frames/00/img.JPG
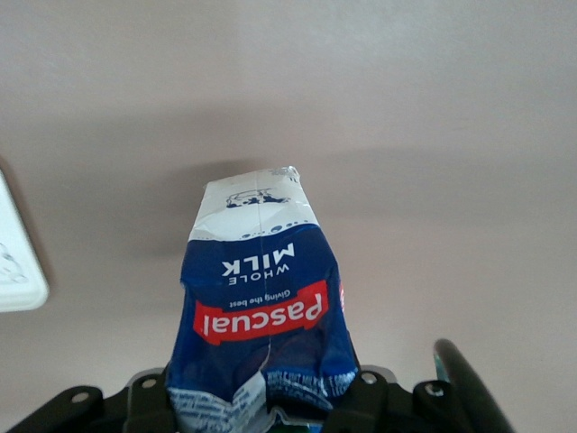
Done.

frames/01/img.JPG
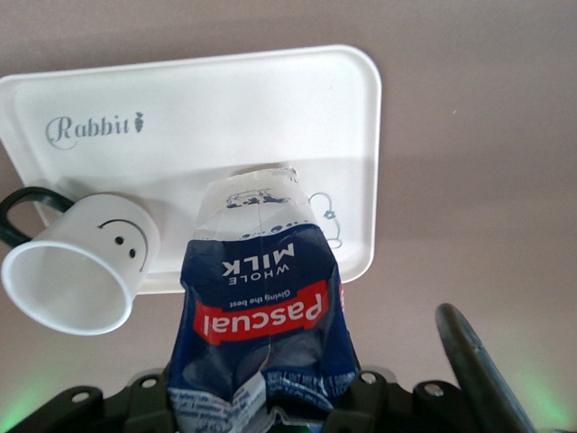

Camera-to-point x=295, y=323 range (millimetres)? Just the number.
122
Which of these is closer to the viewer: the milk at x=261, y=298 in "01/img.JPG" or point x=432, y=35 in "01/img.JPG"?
milk at x=261, y=298 in "01/img.JPG"
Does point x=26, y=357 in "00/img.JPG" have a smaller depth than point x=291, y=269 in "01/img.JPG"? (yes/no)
No
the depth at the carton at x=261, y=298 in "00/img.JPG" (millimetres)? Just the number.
127
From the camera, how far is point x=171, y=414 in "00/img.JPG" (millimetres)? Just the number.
91
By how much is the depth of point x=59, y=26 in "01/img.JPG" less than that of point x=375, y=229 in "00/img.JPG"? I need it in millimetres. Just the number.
200
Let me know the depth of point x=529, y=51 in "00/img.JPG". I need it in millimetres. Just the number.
372
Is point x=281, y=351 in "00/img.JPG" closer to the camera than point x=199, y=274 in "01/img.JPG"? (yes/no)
Yes
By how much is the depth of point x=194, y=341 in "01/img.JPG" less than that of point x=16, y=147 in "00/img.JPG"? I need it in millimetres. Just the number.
280
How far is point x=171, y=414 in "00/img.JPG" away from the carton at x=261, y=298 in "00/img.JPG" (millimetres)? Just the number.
47
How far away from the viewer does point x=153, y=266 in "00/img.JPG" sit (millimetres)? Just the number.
464
